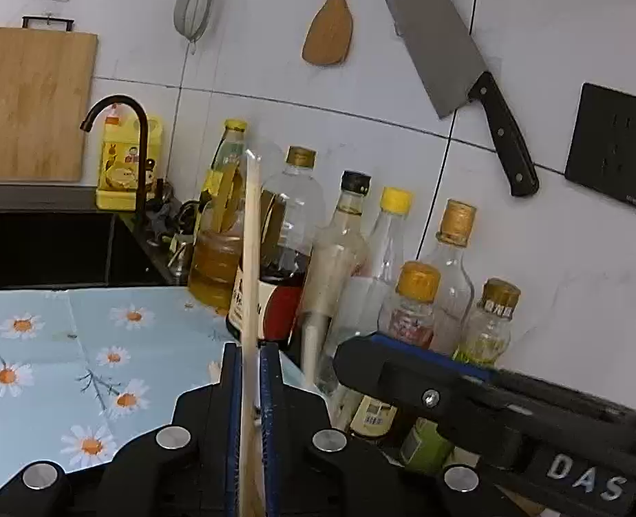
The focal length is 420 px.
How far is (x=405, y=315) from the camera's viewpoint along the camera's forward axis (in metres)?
0.352

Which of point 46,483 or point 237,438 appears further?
point 237,438

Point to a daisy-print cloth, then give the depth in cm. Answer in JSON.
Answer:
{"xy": [10, 376], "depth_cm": 34.5}

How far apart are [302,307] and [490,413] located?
414 mm

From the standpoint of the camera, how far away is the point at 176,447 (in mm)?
74

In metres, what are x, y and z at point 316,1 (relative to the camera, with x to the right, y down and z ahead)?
(0.011, -0.392, 0.569)

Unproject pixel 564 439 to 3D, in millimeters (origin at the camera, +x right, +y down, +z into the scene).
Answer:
(58, 41, 79)

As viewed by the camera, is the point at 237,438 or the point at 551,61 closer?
the point at 237,438

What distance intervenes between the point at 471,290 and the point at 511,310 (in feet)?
0.164

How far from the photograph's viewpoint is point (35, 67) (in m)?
0.725

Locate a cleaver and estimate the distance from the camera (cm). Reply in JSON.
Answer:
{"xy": [451, 59], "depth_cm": 39.8}

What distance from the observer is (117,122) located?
0.880 metres

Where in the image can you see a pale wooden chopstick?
(251, 238)

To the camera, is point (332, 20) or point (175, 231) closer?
point (332, 20)

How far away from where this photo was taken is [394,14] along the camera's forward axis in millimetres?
450

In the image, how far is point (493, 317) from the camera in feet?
1.121

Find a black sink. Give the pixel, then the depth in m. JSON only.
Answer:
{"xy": [51, 245], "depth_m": 0.841}

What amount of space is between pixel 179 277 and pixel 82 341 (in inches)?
9.69

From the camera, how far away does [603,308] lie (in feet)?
1.003

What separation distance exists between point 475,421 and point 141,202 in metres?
0.910

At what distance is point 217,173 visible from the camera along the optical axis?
0.675 meters
